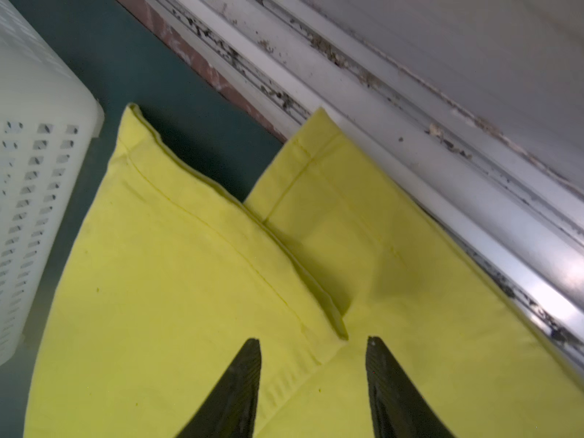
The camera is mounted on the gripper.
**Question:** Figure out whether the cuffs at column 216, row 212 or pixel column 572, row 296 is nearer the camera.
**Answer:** Pixel column 572, row 296.

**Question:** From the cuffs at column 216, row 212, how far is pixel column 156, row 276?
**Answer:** 68 mm.

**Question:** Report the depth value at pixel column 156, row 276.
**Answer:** 166 mm.

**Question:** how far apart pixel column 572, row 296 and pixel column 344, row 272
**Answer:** 86 mm.

